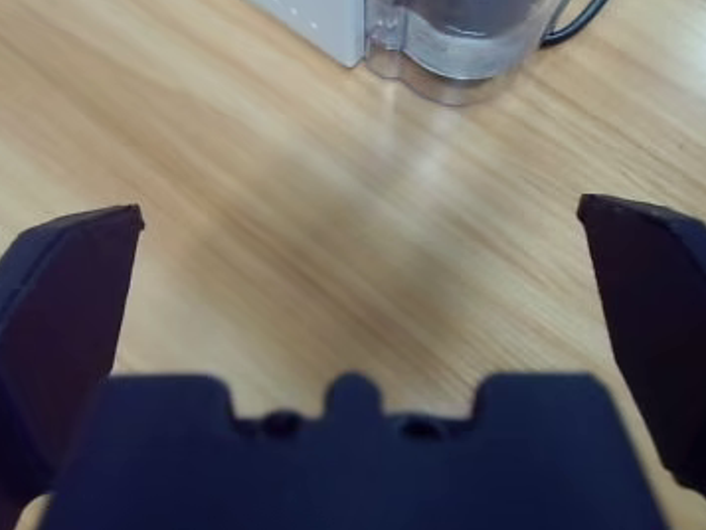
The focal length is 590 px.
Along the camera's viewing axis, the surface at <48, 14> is 29.2 centimeters out.
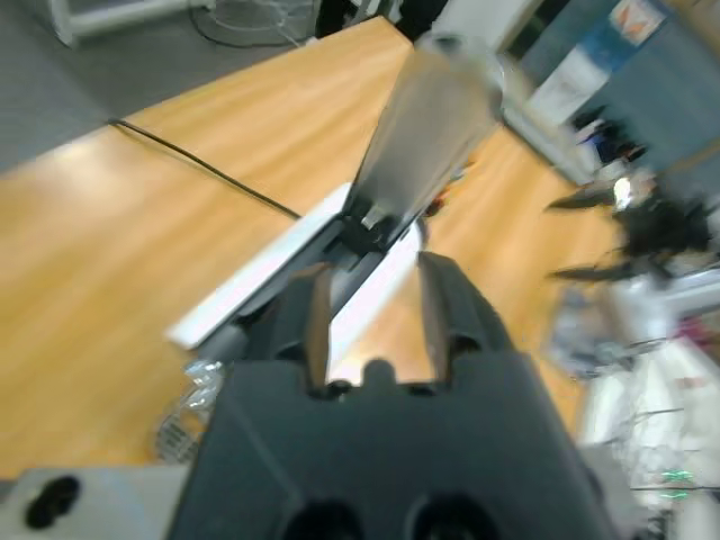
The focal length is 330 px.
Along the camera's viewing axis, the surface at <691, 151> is 179.1 centimeters out.
